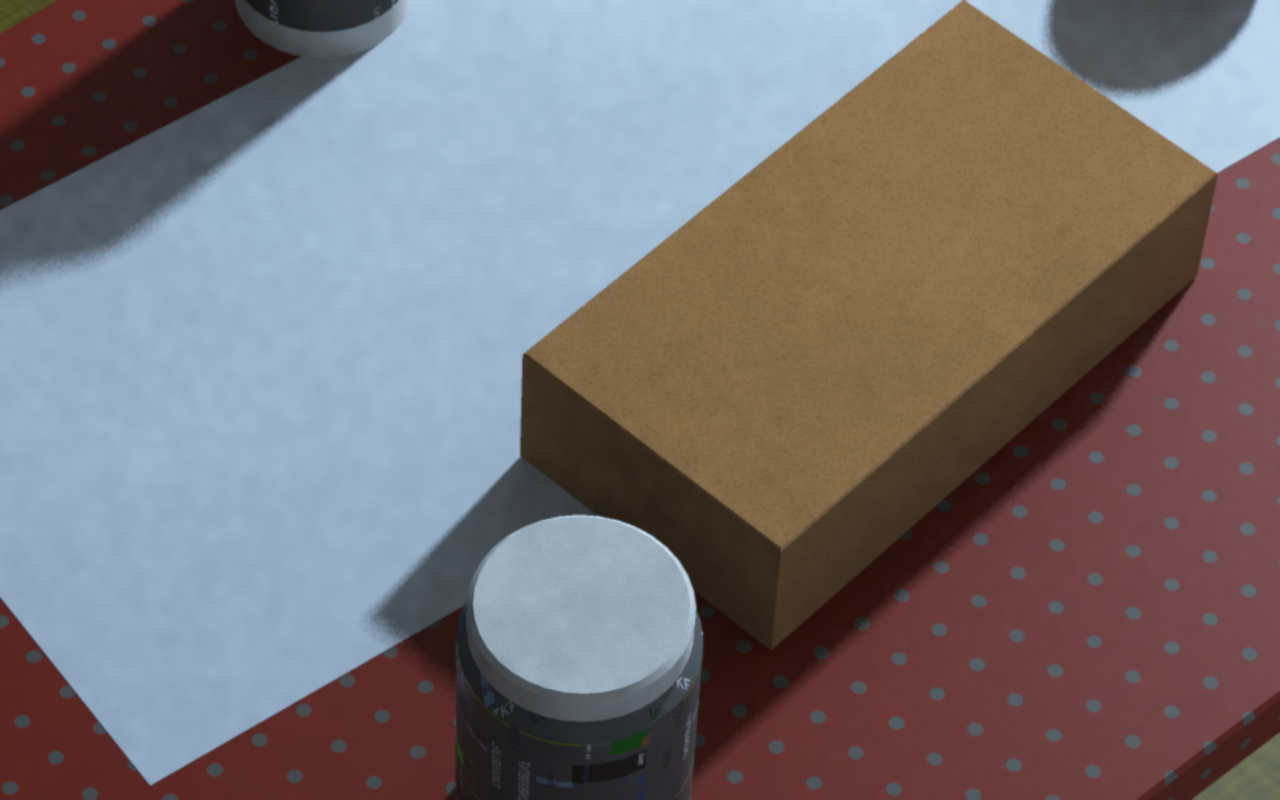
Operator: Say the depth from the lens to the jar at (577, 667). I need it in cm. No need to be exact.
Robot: About 149 cm
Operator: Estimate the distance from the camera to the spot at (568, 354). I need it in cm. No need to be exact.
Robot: About 166 cm
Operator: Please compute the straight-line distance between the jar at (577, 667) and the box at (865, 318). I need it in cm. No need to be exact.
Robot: About 23 cm
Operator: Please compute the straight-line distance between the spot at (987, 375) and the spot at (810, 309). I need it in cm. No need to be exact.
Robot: About 7 cm
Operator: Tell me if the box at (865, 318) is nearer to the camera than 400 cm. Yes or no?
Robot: Yes
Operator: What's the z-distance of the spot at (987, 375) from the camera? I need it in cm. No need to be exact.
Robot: About 166 cm
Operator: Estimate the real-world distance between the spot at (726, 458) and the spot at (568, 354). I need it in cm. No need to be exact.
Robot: About 7 cm
